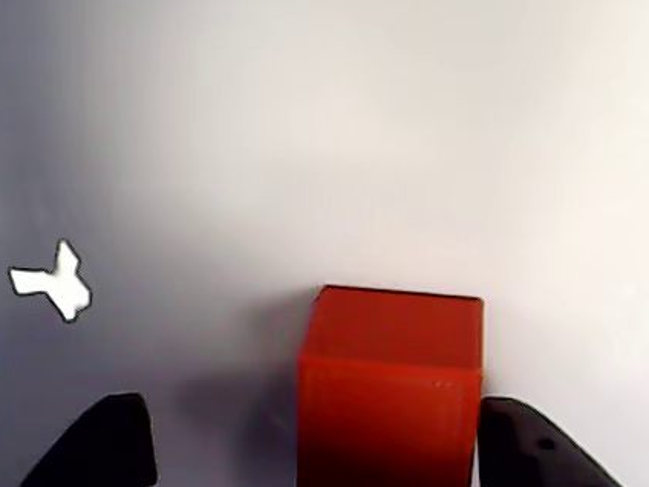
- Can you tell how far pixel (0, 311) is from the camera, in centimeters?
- 13 centimeters
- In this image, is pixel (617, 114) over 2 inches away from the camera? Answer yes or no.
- Yes
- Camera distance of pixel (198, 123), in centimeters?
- 11 centimeters
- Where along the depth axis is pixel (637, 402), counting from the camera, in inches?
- 4 inches
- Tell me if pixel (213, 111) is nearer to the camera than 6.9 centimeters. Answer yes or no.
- No
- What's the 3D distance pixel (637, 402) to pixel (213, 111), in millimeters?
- 73 millimeters
